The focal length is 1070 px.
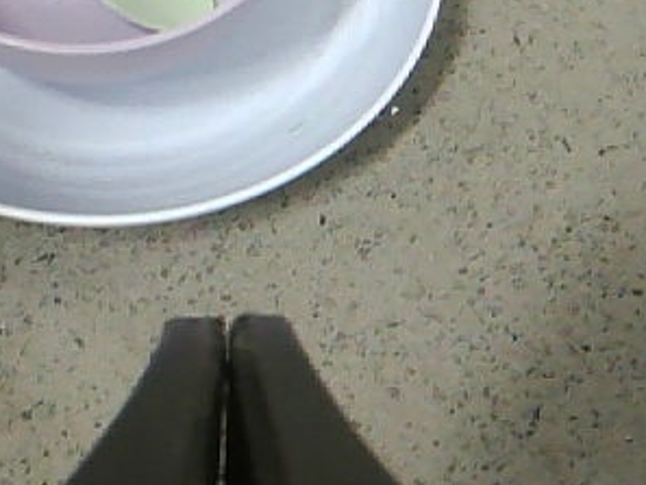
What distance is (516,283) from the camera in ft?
1.07

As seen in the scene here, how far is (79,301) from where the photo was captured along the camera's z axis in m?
0.30

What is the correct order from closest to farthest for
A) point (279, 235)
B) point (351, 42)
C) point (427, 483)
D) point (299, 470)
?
point (299, 470)
point (427, 483)
point (279, 235)
point (351, 42)

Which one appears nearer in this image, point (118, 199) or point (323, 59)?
point (118, 199)

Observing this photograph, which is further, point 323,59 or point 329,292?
point 323,59

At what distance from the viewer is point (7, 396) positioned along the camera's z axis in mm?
290

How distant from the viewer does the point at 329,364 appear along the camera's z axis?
30.6 centimetres

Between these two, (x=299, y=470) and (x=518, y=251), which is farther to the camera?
(x=518, y=251)

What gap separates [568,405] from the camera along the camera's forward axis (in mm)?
312

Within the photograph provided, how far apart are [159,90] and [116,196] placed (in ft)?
0.13

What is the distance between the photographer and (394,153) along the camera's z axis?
0.34m

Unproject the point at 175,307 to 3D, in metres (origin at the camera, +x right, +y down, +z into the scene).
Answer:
(-0.041, 0.018, 0.307)

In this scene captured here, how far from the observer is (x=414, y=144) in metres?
0.34

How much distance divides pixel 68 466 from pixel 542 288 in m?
0.14

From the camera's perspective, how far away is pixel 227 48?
1.110 ft

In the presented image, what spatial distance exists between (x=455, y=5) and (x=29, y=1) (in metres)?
0.14

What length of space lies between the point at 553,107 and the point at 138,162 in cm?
13.3

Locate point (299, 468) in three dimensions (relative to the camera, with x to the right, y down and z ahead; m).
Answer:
(-0.002, 0.018, 0.089)

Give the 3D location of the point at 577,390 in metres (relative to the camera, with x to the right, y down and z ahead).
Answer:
(0.069, 0.040, 0.314)

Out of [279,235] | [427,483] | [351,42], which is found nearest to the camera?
[427,483]

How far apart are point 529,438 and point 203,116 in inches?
5.09

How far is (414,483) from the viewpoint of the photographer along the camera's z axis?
0.973ft

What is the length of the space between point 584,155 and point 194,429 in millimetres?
272
